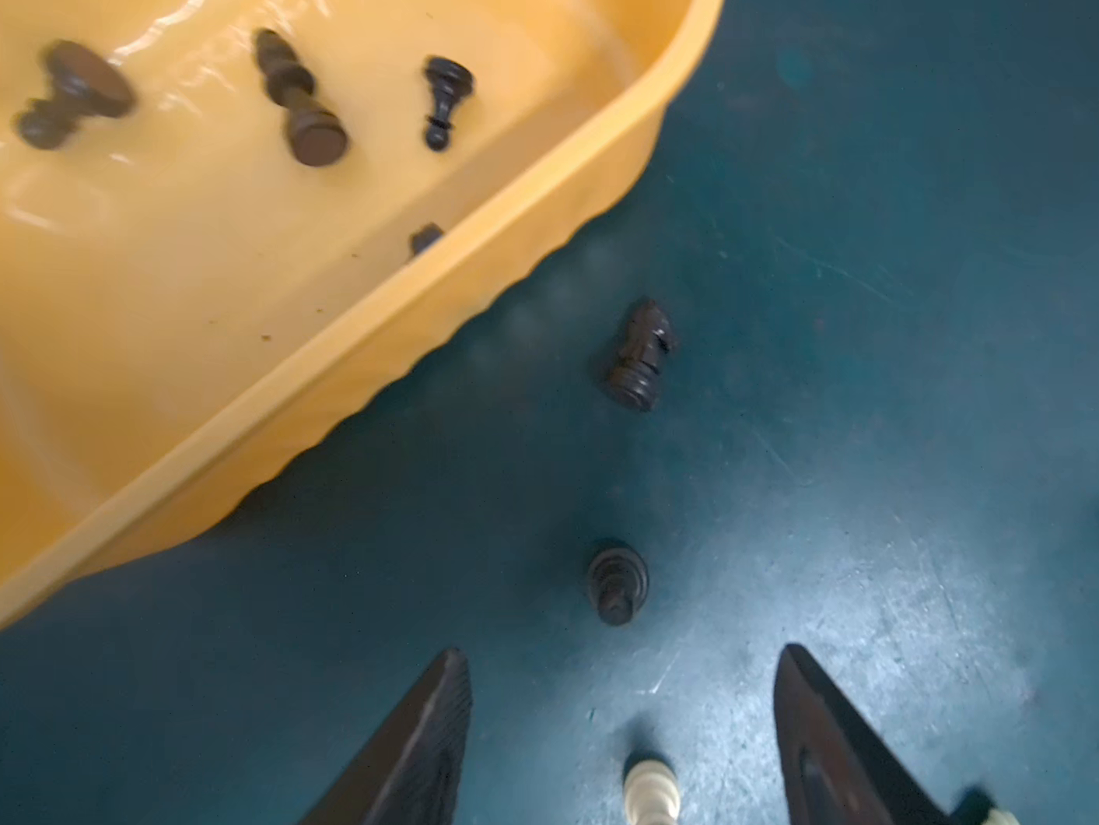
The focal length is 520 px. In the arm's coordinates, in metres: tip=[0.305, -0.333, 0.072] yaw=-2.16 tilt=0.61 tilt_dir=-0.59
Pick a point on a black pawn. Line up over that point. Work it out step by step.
Black pawn: at (615, 585)
Where the gripper would land: (618, 615)
Gap right in the image ≈ -0.001 m
Gap up in the image ≈ 0.008 m
Image right, in the arm's axes = (cos(yaw), sin(yaw)) = (cos(-2.16), sin(-2.16)) = (-0.556, -0.831)
Image up, in the arm's axes = (-sin(yaw), cos(yaw)) = (0.831, -0.556)
Move = gap right × image right + gap up × image up = -0.001 × (-0.556, -0.831) + 0.008 × (0.831, -0.556) = (0.007, -0.004) m
New position = tip + move = (0.305, -0.333) + (0.007, -0.004) = (0.312, -0.337) m
Distance to move = √(0.007² + (-0.004)²) = 0.008 m
Lined up before the move (within 0.02 m)? 0.008 < 0.02, so yes
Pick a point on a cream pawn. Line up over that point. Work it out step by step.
Cream pawn: at (654, 819)
Where the gripper would land: (618, 615)
Gap right in the image ≈ 0.009 m
Gap up in the image ≈ -0.044 m
Image right, in the arm's axes = (cos(yaw), sin(yaw)) = (cos(-2.16), sin(-2.16)) = (-0.556, -0.831)
Image up, in the arm's axes = (-sin(yaw), cos(yaw)) = (0.831, -0.556)
Move = gap right × image right + gap up × image up = 0.009 × (-0.556, -0.831) + (-0.044) × (0.831, -0.556) = (-0.042, 0.017) m
New position = tip + move = (0.305, -0.333) + (-0.042, 0.017) = (0.263, -0.316) m
Distance to move = √((-0.042)² + 0.017²) = 0.045 m
Lined up before the move (within 0.02 m)? 0.045 ≥ 0.02, so no
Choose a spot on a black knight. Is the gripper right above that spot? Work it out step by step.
Black knight: at (638, 356)
Where the gripper would land: (618, 615)
Gap right in the image ≈ 0.006 m
Gap up in the image ≈ 0.069 m
Image right, in the arm's axes = (cos(yaw), sin(yaw)) = (cos(-2.16), sin(-2.16)) = (-0.556, -0.831)
Image up, in the arm's axes = (-sin(yaw), cos(yaw)) = (0.831, -0.556)
Move = gap right × image right + gap up × image up = 0.006 × (-0.556, -0.831) + 0.069 × (0.831, -0.556) = (0.054, -0.043) m
New position = tip + move = (0.305, -0.333) + (0.054, -0.043) = (0.359, -0.376) m
Distance to move = √(0.054² + (-0.043)²) = 0.069 m
Lined up (within 0.02 m)? 0.069 ≥ 0.02, so no
